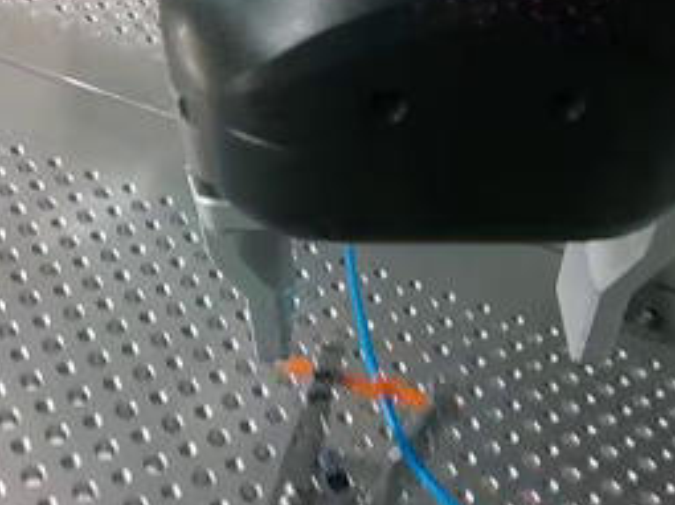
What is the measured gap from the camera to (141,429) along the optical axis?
0.333 m

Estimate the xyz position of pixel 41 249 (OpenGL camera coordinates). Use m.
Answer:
(-0.141, 0.001, -0.392)

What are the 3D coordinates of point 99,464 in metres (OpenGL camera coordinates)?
(-0.094, -0.084, -0.317)

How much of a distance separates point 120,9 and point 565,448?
0.399m

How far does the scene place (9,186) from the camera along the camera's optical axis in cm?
41.4

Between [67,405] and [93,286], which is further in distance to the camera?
[93,286]

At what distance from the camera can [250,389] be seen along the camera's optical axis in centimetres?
35.9

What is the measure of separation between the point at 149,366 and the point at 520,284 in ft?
0.705

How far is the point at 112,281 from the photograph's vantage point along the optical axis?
0.385 meters

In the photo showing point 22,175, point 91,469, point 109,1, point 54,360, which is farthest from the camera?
point 109,1

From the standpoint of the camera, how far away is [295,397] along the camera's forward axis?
0.362 m

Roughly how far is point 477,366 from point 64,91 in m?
0.283

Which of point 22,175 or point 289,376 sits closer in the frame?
point 289,376

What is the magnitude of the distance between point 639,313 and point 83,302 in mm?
302

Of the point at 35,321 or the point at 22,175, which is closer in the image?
the point at 35,321

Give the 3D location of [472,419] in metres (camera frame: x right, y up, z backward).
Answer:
(0.064, -0.080, -0.378)

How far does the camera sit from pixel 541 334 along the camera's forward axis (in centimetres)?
43.0

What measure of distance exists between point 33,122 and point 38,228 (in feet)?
0.269

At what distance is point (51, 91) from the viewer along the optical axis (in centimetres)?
47.4

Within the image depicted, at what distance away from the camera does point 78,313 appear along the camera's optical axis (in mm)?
370

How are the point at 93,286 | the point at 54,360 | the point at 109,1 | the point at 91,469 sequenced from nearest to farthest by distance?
1. the point at 91,469
2. the point at 54,360
3. the point at 93,286
4. the point at 109,1

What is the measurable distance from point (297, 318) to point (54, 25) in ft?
0.868

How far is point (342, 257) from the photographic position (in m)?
0.434
